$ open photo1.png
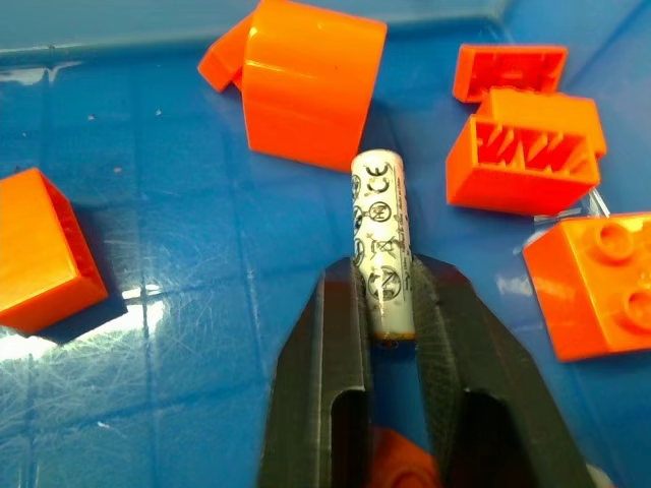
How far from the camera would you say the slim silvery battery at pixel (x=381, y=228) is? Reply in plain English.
The distance from the camera to the slim silvery battery at pixel (x=381, y=228) is 0.103 m.

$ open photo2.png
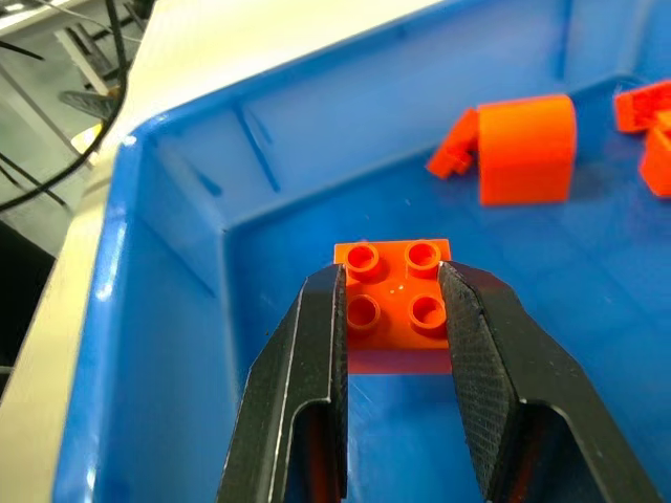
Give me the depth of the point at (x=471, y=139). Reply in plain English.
In camera coordinates, the point at (x=471, y=139) has a depth of 0.183 m.

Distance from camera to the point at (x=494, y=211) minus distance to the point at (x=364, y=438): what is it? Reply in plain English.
Behind the point at (x=364, y=438), at a greater camera distance, sits the point at (x=494, y=211), by 0.050 m.

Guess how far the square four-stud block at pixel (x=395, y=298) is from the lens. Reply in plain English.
Relative to the camera, the square four-stud block at pixel (x=395, y=298) sits at a depth of 0.103 m.

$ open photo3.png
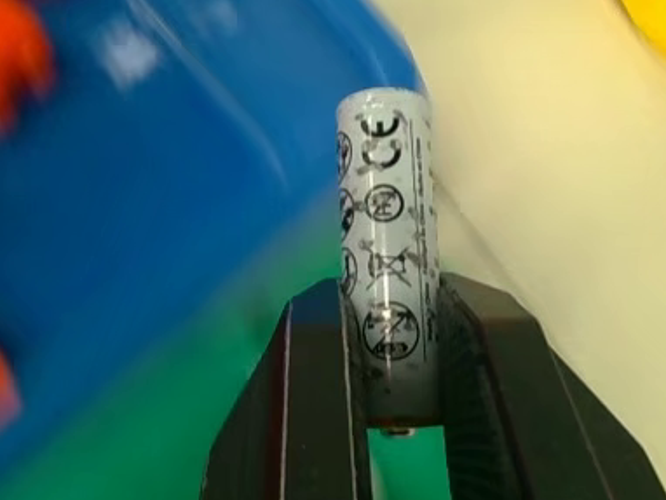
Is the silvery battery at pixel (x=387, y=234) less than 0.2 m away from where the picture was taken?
yes

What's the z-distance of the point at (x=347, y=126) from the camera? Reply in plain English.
The point at (x=347, y=126) has a depth from the camera of 0.101 m.

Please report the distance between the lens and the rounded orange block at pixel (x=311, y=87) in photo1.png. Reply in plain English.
Relative to the camera, the rounded orange block at pixel (x=311, y=87) in photo1.png sits at a depth of 0.100 m.

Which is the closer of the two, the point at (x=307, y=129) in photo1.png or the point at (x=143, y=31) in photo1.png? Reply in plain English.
Of the two, the point at (x=307, y=129) in photo1.png and the point at (x=143, y=31) in photo1.png, the one nearest the camera is the point at (x=307, y=129) in photo1.png.

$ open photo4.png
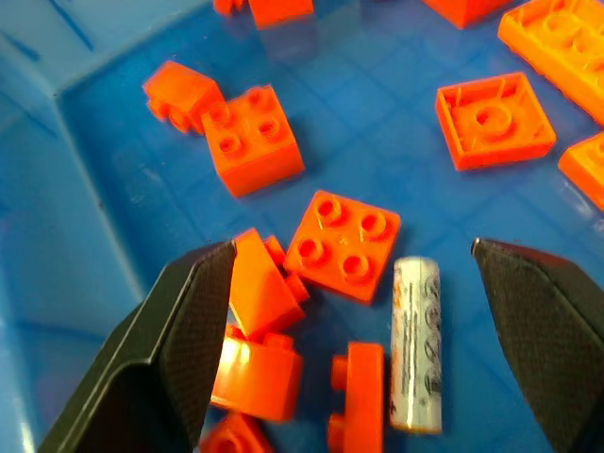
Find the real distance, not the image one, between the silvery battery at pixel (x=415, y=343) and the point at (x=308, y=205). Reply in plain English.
The direct distance between the silvery battery at pixel (x=415, y=343) and the point at (x=308, y=205) works out to 0.061 m.

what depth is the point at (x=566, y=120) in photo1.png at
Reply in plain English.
Looking through the camera, the point at (x=566, y=120) in photo1.png is about 0.112 m away.

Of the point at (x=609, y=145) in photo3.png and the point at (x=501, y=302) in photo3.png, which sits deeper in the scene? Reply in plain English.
Of the pair the point at (x=609, y=145) in photo3.png and the point at (x=501, y=302) in photo3.png, the one farther out is the point at (x=609, y=145) in photo3.png.

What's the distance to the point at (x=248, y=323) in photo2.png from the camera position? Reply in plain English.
The point at (x=248, y=323) in photo2.png is at a depth of 0.166 m.

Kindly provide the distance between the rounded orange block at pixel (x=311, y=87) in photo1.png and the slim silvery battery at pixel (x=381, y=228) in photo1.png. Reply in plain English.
Going straight from the rounded orange block at pixel (x=311, y=87) in photo1.png to the slim silvery battery at pixel (x=381, y=228) in photo1.png covers 0.039 m.

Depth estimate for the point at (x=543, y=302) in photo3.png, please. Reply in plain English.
The point at (x=543, y=302) in photo3.png appears at a camera distance of 0.213 m.

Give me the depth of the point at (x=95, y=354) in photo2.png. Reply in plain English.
From the look of it, the point at (x=95, y=354) in photo2.png is 0.104 m from the camera.

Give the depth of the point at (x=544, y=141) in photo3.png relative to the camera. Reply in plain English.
The depth at the point at (x=544, y=141) in photo3.png is 0.230 m.

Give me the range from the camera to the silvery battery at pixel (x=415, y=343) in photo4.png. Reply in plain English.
The distance between the lens and the silvery battery at pixel (x=415, y=343) in photo4.png is 0.105 m.

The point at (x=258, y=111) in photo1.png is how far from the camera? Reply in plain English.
The estimated depth of the point at (x=258, y=111) in photo1.png from the camera is 0.108 m.

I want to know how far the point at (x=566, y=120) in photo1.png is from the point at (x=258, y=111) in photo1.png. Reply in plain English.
The 3D distance between the point at (x=566, y=120) in photo1.png and the point at (x=258, y=111) in photo1.png comes to 0.086 m.

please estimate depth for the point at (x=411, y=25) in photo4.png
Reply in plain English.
The point at (x=411, y=25) in photo4.png has a depth from the camera of 0.174 m.

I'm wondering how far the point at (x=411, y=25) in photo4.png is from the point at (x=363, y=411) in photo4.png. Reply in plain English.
Straight-line distance, the point at (x=363, y=411) in photo4.png to the point at (x=411, y=25) in photo4.png: 0.166 m.

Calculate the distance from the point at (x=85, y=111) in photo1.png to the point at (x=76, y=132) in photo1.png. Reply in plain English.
As the crow flies, the point at (x=85, y=111) in photo1.png to the point at (x=76, y=132) in photo1.png is 0.008 m.

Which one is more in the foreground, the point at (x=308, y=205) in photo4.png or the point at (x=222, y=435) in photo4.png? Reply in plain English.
Comparing the point at (x=308, y=205) in photo4.png and the point at (x=222, y=435) in photo4.png, the smaller distance from the camera belongs to the point at (x=222, y=435) in photo4.png.

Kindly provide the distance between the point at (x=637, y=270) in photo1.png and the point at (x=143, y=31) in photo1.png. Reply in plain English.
The 3D distance between the point at (x=637, y=270) in photo1.png and the point at (x=143, y=31) in photo1.png comes to 0.160 m.

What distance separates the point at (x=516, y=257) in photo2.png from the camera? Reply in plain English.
Relative to the camera, the point at (x=516, y=257) in photo2.png sits at a depth of 0.157 m.

